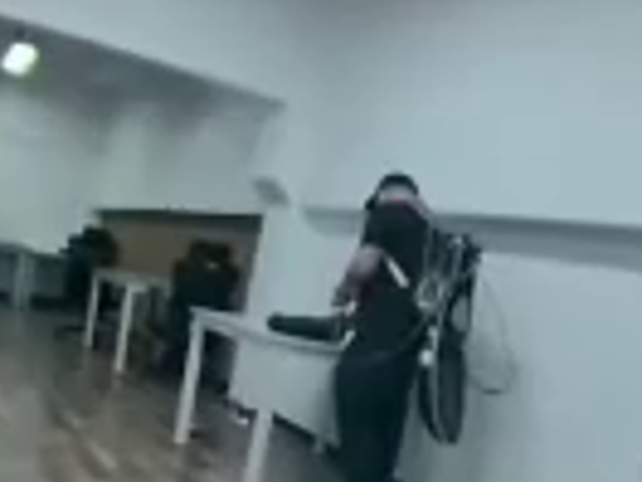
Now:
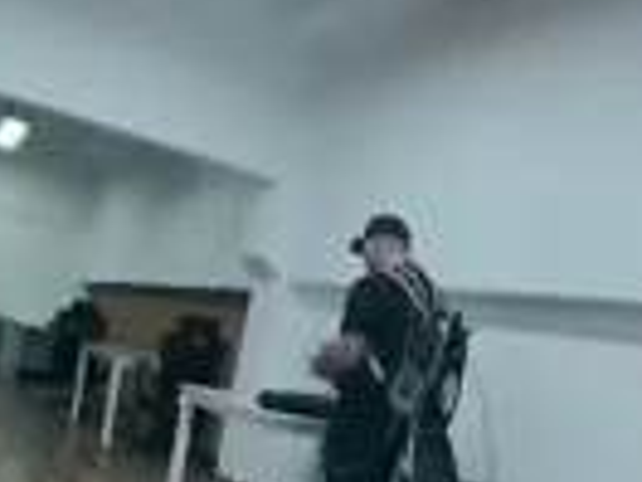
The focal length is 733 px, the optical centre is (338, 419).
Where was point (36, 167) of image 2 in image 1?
[47, 92]
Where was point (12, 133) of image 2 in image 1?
[22, 58]
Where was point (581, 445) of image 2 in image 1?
[589, 362]
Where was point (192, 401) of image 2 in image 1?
[204, 326]
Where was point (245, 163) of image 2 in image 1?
[257, 85]
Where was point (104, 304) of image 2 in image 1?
[117, 230]
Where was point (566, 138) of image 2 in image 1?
[581, 61]
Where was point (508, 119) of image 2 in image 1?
[523, 41]
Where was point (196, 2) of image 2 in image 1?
out of view
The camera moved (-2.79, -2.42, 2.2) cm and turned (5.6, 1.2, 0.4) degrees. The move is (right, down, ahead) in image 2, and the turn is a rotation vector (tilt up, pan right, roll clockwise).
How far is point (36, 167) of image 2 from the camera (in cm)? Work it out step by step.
Match in image 1: (47, 92)
Lens distortion: too large to triangulate
Estimated depth ≈ 559.6 cm
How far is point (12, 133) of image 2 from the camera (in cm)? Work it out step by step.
Match in image 1: (22, 58)
Lens distortion: too large to triangulate
Estimated depth ≈ 537.0 cm
